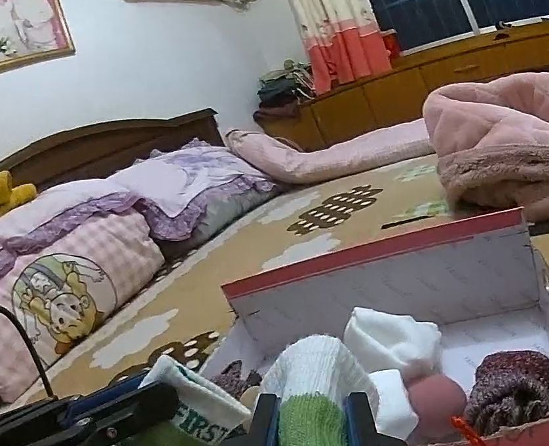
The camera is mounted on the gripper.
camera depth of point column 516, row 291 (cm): 27.3
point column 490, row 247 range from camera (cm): 26.7
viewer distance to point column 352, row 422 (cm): 9.2
